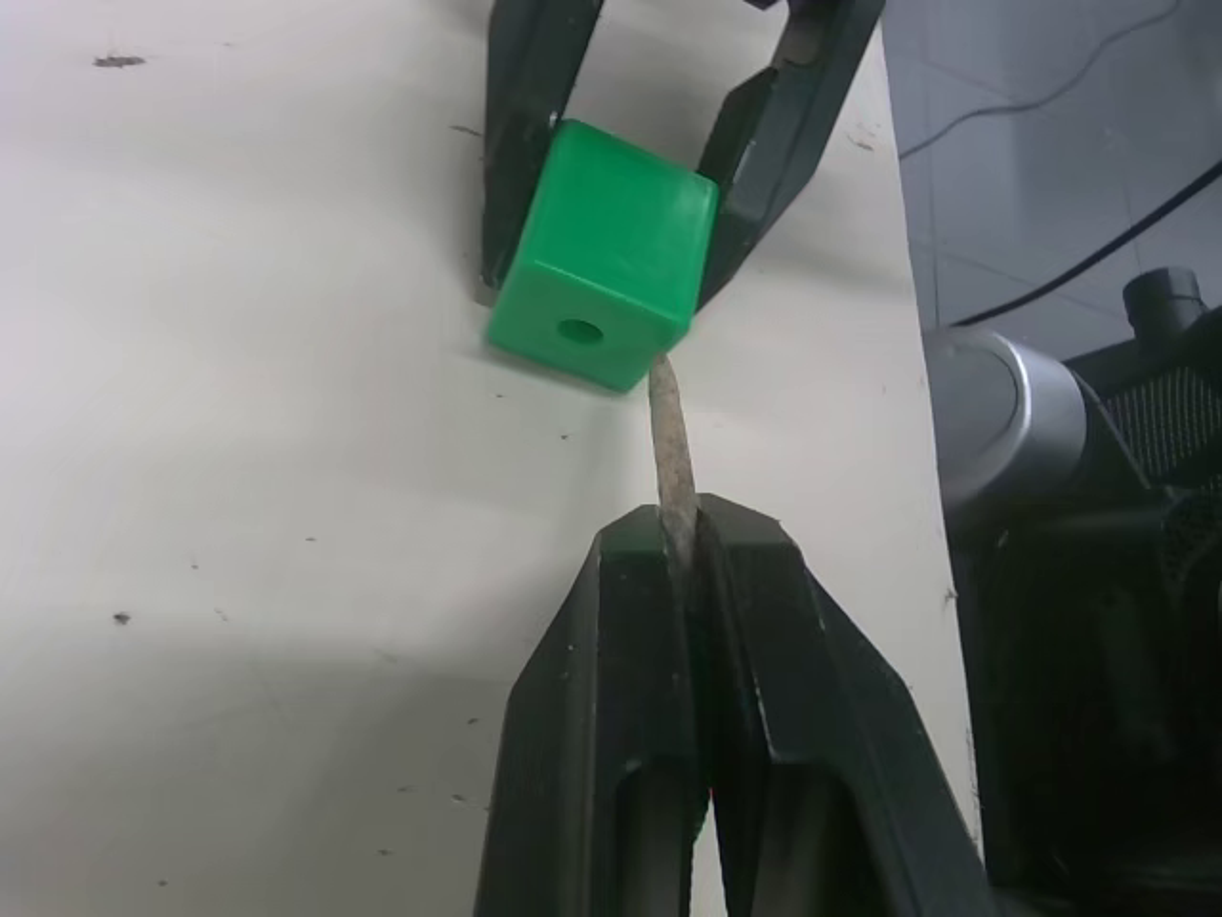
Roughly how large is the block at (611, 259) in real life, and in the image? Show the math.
Actual size ~ 3.8 cm
Opposite edges: (572, 373), (649, 153)
Apparent size = sqrt((649 - 572)**2 + (373 - 153)**2) = 233 px
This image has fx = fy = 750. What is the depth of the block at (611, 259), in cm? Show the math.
Distance from the camera = focal length * actual size / apparent size = 750 * 3.8 / 233 = 12.2 cm
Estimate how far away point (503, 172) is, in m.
0.12
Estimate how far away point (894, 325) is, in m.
0.17
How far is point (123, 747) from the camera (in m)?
0.10
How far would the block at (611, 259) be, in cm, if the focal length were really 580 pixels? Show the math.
Distance from the camera = focal length * actual size / apparent size = 580 * 3.8 / 233 = 9.5 cm
